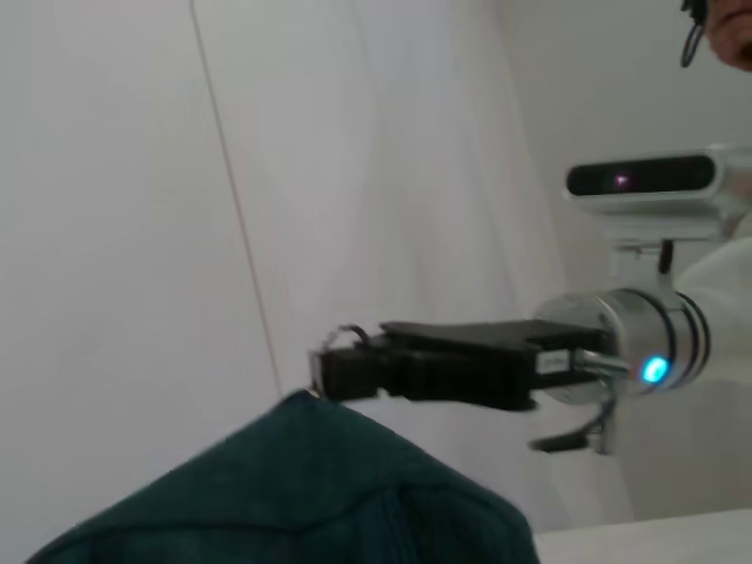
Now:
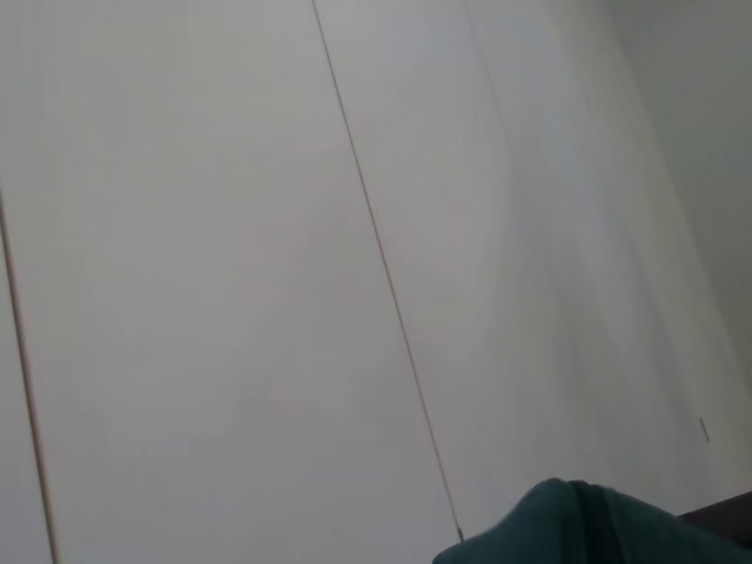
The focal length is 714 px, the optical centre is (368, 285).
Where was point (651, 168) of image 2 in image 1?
[512, 134]
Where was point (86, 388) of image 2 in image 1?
out of view
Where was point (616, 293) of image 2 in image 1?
[470, 251]
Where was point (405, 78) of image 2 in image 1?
[268, 16]
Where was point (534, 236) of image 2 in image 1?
[394, 191]
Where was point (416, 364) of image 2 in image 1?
[265, 312]
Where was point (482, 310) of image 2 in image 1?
[337, 261]
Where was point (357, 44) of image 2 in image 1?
out of view
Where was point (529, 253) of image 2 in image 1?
[388, 207]
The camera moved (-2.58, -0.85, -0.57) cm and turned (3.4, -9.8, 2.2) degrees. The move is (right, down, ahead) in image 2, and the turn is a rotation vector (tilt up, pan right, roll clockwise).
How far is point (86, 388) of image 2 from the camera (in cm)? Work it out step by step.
In image 1: out of view, so can't triangulate
Estimated depth ≈ 44.6 cm
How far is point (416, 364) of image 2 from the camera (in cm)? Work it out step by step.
In image 1: (265, 312)
Lens distortion: small
Corrected for the turn = (265, 312) rotated by (-3.4, 9.8, -2.2) degrees = (390, 356)
Disparity in x = 390 - 416 = -26 px
Pixels from centre = 390 - 368 = 22 px
Depth = (focal length * move right - pixels from centre * move ahead) / disparity = (714 * (-2.58) - 22 * (-0.57)) / (-26) = (-1842.12 - (-12.54)) / (-26) = -1829.58 / (-26) = 70.4 cm
